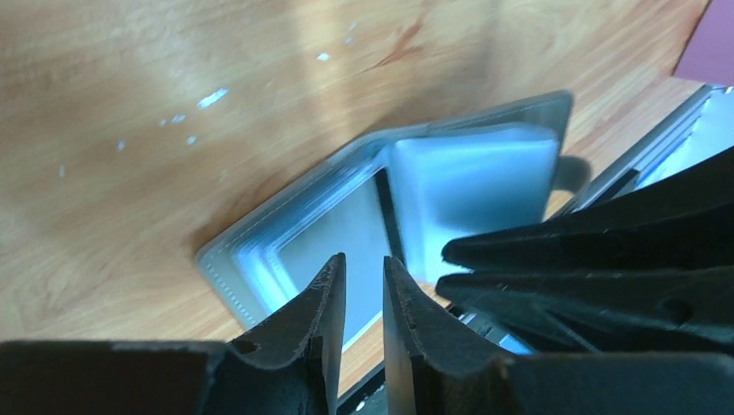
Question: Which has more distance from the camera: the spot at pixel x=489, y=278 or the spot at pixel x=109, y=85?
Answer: The spot at pixel x=489, y=278, by depth.

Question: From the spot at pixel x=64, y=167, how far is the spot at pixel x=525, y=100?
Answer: About 14.5 cm.

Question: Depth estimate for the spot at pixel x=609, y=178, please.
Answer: That's 45.1 cm.

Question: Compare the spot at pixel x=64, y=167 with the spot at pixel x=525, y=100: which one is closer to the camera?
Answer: The spot at pixel x=64, y=167, I think.

